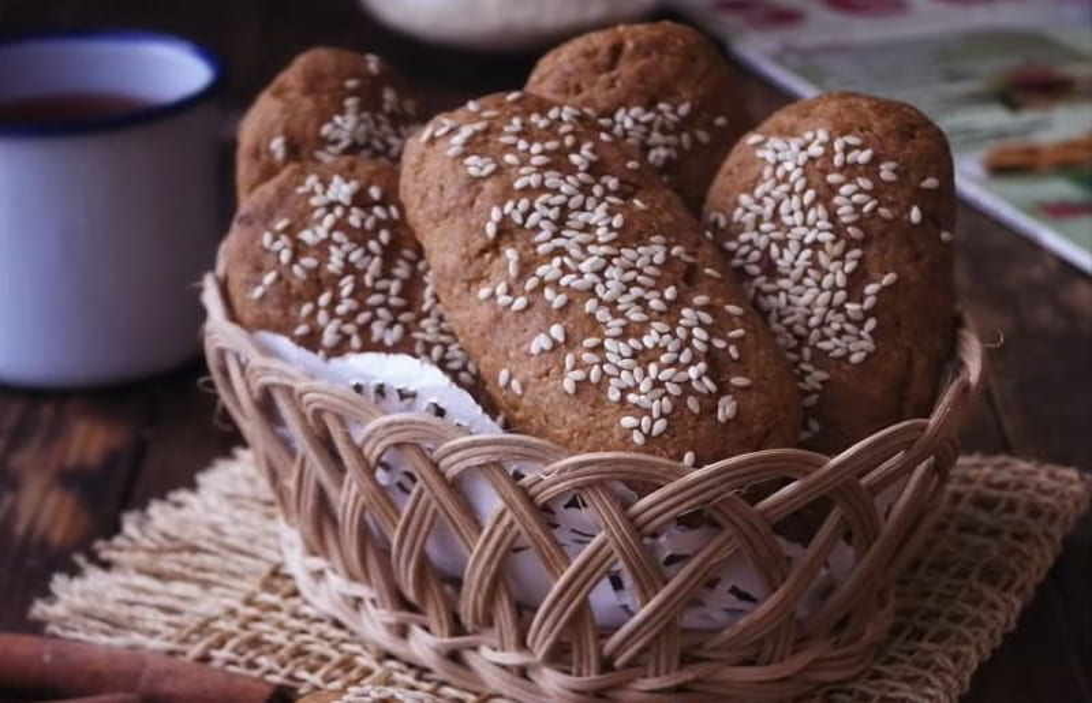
The longest measurement of the woven basket rim at (960, 369) is around 17.9 cm.
Measured across, the brown baked bun at (588, 287) comes to 5.9 cm.
In camera coordinates, the brown baked bun at (588, 287) has a depth of 53.5 cm.
The z-distance from the camera to the woven basket rim at (960, 369) is 55.8 cm.
End to end, the brown baked bun at (588, 287) spans about 10.1 cm.
